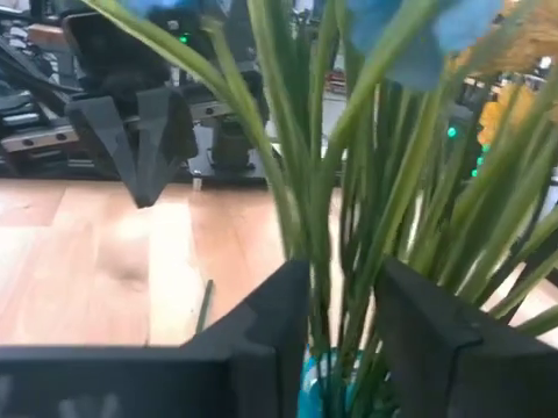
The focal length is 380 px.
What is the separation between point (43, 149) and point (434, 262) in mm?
272

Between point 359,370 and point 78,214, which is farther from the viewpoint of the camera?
point 78,214

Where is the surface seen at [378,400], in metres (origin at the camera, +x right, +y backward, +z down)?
(0.032, -0.120, 0.062)

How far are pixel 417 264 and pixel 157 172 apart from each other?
177mm

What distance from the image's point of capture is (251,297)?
7.5 centimetres

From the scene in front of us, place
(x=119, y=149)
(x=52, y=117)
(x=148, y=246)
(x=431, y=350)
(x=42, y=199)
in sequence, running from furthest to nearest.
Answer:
(x=42, y=199) → (x=148, y=246) → (x=52, y=117) → (x=119, y=149) → (x=431, y=350)

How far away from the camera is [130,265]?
370mm

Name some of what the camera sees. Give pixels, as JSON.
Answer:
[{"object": "bundled green stalks", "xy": [327, 249]}]

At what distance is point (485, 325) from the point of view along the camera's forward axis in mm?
61

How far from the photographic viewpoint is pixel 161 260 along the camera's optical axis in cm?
38.2

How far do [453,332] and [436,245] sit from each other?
5.1cm

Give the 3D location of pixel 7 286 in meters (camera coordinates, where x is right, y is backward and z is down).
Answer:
(-0.223, -0.326, 0.064)

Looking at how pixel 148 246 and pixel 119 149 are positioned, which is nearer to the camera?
pixel 119 149

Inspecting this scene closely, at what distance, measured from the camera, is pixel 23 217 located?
1.352 feet

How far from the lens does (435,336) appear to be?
6.4 centimetres

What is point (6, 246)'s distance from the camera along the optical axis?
0.369 m

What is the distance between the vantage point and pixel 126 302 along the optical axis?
0.327 m
